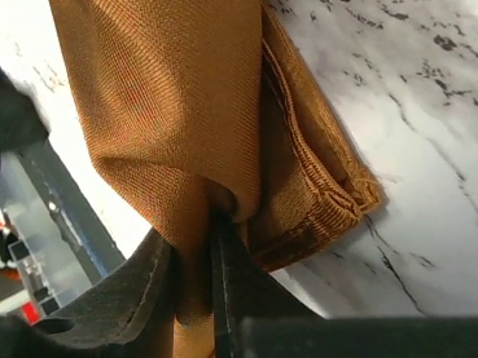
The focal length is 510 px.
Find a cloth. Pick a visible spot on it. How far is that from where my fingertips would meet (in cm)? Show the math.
Where the fingertips would meet: at (197, 227), depth: about 14.9 cm
Cloth: at (205, 113), depth: about 10.0 cm
Forward = object depth - fingertip depth = 10.0 - 14.9 = -4.9 cm
Right of the fingertips: about 0.3 cm
Down from the fingertips: about -2.9 cm
Distance = sqrt(forward^2 + right^2 + down^2) = sqrt((-4.9)^2 + 0.3^2 + (-2.9)^2) = 5.7 cm
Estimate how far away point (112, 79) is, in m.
0.103
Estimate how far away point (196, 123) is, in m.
0.100
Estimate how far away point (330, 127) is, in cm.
10.0
